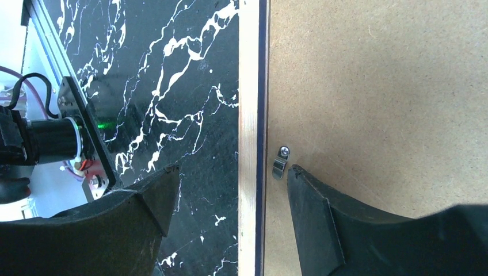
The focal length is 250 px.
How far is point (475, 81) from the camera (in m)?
0.098
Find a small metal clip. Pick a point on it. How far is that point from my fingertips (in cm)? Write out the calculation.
Where the fingertips would meet: at (231, 170), depth ≈ 14.9 cm
Small metal clip: at (283, 152), depth ≈ 15.6 cm
Ahead = object depth - fingertip depth = 15.6 - 14.9 = 0.7 cm
Right of the fingertips ≈ 3.3 cm
Down from the fingertips ≈ -1.0 cm
Distance = sqrt(ahead^2 + right^2 + down^2) = sqrt(0.7^2 + 3.3^2 + (-1.0)^2) = 3.5 cm
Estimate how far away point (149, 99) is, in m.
0.257
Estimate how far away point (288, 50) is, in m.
0.146
